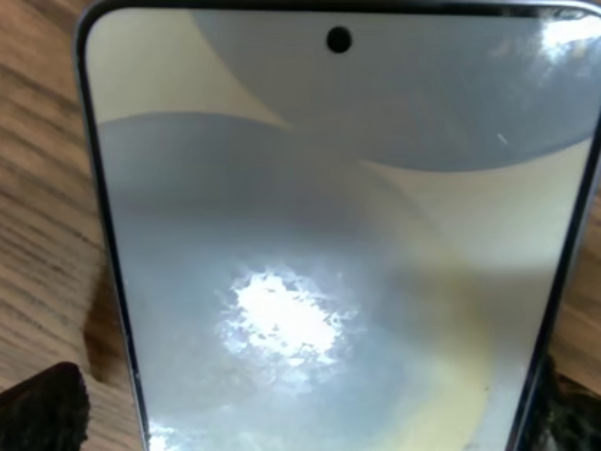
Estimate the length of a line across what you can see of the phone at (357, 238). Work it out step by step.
Real span ~ 8.1 cm
Edges: (107, 238), (578, 238)
Span in pixels = 578 - 107 = 471 px
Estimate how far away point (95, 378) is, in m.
0.10
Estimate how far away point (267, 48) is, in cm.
6.9
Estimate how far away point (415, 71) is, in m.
0.07
